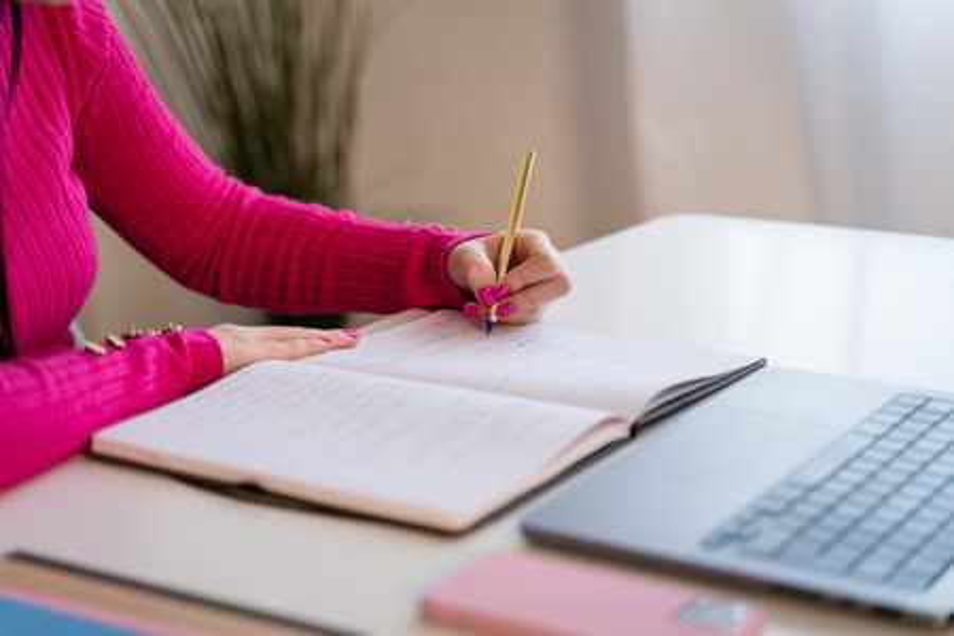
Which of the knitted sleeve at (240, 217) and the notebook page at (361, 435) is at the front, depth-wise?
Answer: The notebook page, by the look of it.
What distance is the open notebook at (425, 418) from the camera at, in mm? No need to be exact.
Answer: That's 1034 millimetres.
